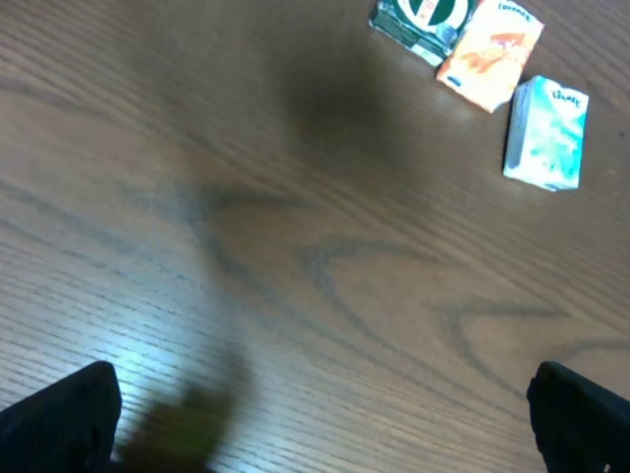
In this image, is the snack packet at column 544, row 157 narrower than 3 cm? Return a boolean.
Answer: false
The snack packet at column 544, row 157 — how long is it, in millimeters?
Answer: 77 mm
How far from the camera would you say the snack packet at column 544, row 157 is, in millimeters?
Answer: 307 mm
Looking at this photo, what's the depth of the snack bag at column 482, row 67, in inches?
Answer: 12 in
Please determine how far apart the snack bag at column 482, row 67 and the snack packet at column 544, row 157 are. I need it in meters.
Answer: 0.08 m
